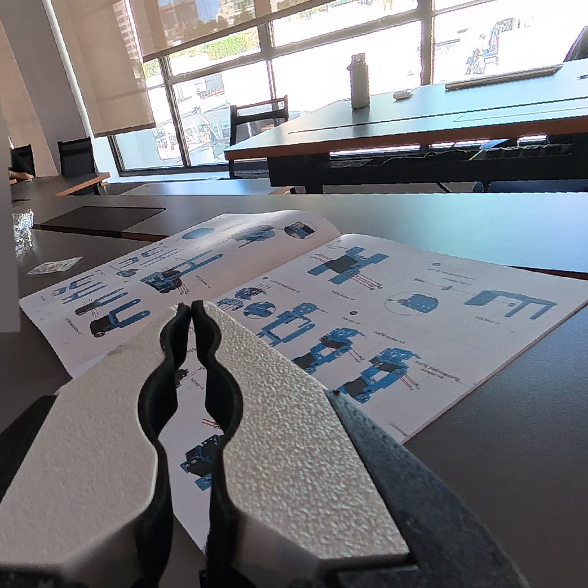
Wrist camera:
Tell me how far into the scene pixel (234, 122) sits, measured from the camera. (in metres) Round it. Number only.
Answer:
2.97
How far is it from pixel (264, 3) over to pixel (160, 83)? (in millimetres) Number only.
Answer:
1378
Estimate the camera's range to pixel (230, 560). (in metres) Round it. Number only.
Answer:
0.07
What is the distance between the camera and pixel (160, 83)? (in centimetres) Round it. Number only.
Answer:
460
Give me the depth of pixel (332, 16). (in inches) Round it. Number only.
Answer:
141
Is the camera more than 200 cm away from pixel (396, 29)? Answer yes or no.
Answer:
Yes.
